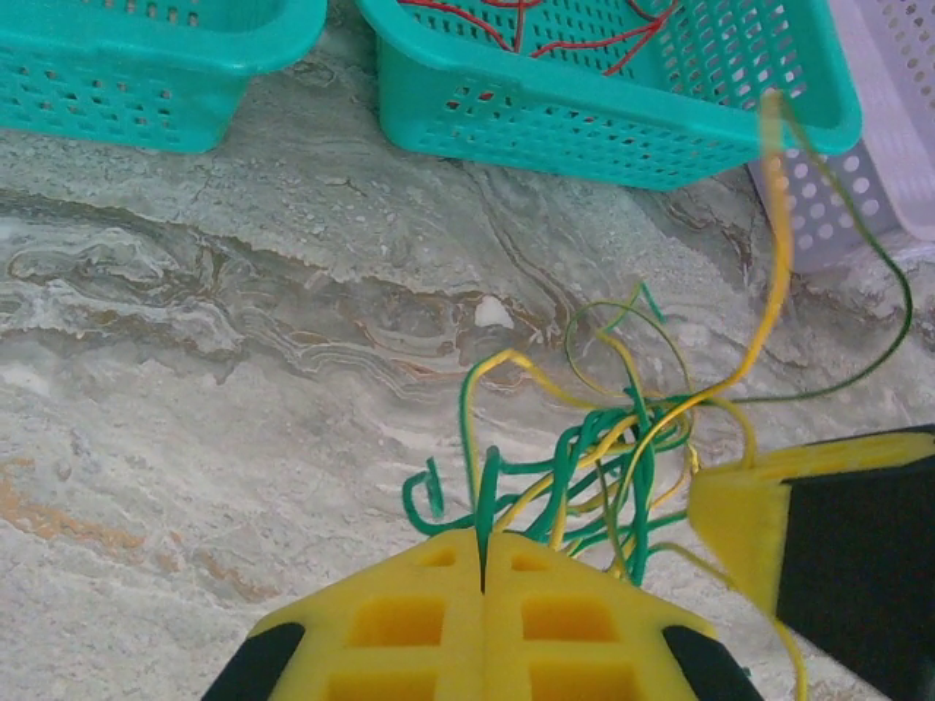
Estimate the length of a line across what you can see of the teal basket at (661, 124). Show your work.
Physical span ≈ 24.2 cm
Edge pixels: (380, 95), (855, 95)
Span in pixels = 855 - 380 = 475 px
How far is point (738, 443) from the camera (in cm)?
33.5
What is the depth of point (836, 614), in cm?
13.3
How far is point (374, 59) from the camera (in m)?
0.320
